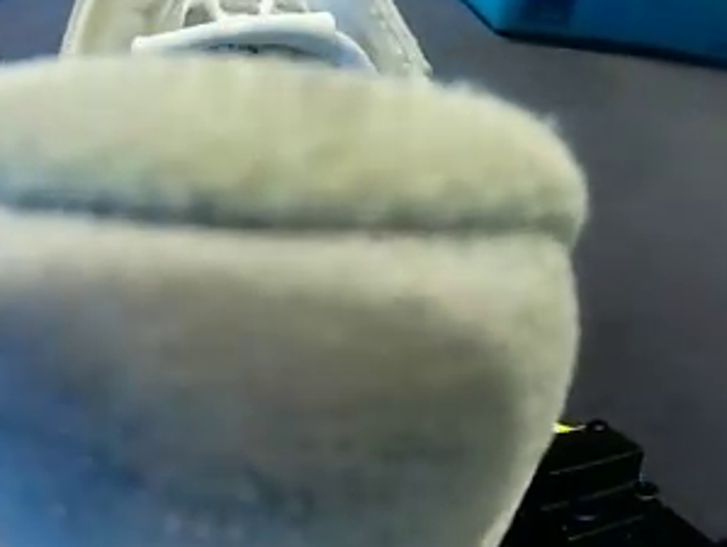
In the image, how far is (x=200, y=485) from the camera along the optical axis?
41 mm

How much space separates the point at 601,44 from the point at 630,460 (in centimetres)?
38.3

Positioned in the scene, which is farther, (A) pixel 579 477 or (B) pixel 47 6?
(B) pixel 47 6

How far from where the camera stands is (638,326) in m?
0.168

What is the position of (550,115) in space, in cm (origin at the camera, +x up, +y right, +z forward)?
(8.4, 10.8, 26.4)

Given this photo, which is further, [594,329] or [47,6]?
[47,6]

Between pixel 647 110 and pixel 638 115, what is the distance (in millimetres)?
15

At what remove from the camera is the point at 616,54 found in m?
0.346

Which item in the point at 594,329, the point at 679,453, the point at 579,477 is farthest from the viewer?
the point at 594,329

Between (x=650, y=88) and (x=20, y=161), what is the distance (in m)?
0.384

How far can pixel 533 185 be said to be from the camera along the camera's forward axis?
0.045 m

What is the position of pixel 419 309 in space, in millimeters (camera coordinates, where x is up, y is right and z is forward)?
(-3, 5, 42)

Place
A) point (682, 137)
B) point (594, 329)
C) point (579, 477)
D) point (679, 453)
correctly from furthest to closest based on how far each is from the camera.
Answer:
point (682, 137), point (594, 329), point (679, 453), point (579, 477)

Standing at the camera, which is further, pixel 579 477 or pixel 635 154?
pixel 635 154

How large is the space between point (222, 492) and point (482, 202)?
34mm

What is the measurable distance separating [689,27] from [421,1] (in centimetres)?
24.9

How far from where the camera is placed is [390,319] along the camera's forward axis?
1.62 inches

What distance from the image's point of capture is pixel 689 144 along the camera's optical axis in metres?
0.263

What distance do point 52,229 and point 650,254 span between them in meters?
0.217

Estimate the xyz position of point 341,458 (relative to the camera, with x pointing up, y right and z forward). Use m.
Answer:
(-0.016, -0.001, 0.043)

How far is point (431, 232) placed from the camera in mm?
43

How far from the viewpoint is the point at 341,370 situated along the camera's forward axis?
4.1 centimetres

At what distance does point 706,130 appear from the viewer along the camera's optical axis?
279 mm
